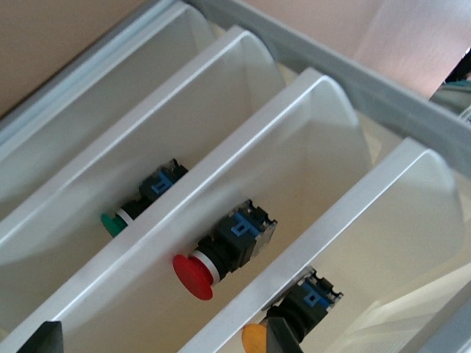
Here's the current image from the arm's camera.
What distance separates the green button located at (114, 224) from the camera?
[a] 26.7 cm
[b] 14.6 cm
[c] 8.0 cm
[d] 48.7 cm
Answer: a
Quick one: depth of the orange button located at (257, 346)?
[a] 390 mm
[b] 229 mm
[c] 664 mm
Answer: b
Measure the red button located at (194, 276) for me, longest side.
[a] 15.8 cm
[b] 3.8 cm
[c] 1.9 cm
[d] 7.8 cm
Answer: b
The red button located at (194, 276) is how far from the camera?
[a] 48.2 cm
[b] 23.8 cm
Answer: b
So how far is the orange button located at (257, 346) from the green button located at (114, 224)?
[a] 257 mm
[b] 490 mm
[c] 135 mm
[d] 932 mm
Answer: c
